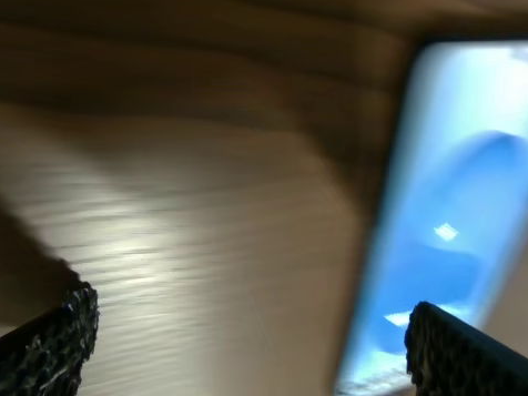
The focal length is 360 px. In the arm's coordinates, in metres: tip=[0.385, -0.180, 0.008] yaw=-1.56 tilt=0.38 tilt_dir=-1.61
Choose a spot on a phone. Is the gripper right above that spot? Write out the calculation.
Phone: pixel (503, 94)
Going straight down, the gripper lands at: (225, 283)
Offset right in the picture ≈ 0.082 m
Offset up in the picture ≈ 0.054 m
Picture right, in the arm's axes = (cos(yaw), sin(yaw)) = (cos(-1.56), sin(-1.56)) = (0.011, -1.000)
Picture up, in the arm's axes = (-sin(yaw), cos(yaw)) = (1.000, 0.011)
Move = offset right * picture right + offset up * picture up = 0.082 * (0.011, -1.000) + 0.054 * (1.000, 0.011) = (0.055, -0.081) m
New position = tip + move = (0.385, -0.180) + (0.055, -0.081) = (0.440, -0.261) m
Distance to move = sqrt(0.055^2 + (-0.081)^2) = 0.098 m
Lined up (within 0.02 m)? 0.098 >= 0.02, so no
